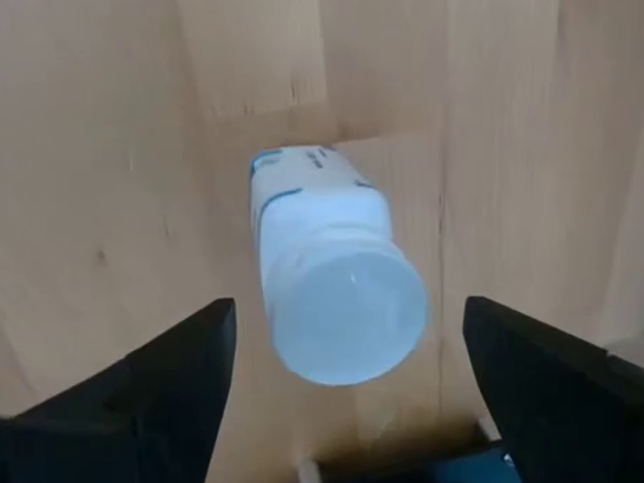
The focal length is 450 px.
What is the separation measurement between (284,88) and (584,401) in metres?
0.133

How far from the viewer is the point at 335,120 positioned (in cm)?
17.0

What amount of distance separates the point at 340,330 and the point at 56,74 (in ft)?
0.411

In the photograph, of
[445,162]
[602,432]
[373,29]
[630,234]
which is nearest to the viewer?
[602,432]

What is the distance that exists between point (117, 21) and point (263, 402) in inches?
6.79

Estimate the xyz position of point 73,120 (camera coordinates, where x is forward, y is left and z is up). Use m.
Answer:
(0.152, 0.086, 0.042)

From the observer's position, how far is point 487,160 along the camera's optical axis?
0.189m

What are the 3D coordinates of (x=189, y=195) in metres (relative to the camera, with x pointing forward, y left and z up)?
(0.171, 0.050, 0.017)

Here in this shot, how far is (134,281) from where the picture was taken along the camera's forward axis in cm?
18.1

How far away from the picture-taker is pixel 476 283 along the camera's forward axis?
0.705ft

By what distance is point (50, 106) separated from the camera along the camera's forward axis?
149 millimetres

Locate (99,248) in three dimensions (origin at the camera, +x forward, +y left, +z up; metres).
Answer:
(0.172, 0.086, -0.003)

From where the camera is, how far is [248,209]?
17.8 centimetres

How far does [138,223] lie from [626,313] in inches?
9.79

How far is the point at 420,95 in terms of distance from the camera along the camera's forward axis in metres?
0.173

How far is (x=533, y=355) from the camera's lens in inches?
3.19

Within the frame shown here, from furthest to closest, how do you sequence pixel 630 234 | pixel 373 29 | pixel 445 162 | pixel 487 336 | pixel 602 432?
pixel 630 234, pixel 445 162, pixel 373 29, pixel 487 336, pixel 602 432

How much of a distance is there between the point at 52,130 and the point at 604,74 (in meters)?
0.212

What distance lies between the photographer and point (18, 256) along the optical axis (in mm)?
168

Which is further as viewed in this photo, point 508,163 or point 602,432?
point 508,163

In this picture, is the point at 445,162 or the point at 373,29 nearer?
the point at 373,29

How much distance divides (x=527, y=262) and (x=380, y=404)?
0.103m

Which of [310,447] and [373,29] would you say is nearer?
[373,29]
